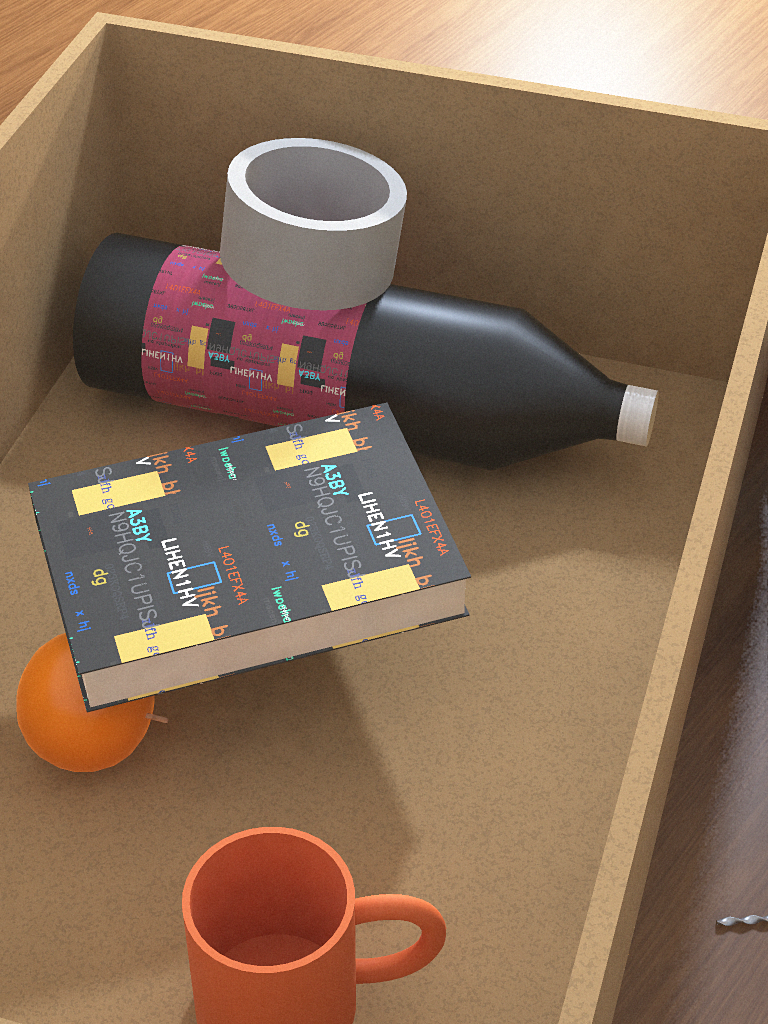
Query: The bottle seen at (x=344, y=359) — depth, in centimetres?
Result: 94.7 cm from the camera.
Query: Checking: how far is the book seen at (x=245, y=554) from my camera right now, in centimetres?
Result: Close to 81.3 cm.
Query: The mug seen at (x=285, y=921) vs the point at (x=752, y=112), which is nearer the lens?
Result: the mug seen at (x=285, y=921)
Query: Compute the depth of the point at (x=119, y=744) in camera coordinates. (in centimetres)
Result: Estimated at 81.2 cm.
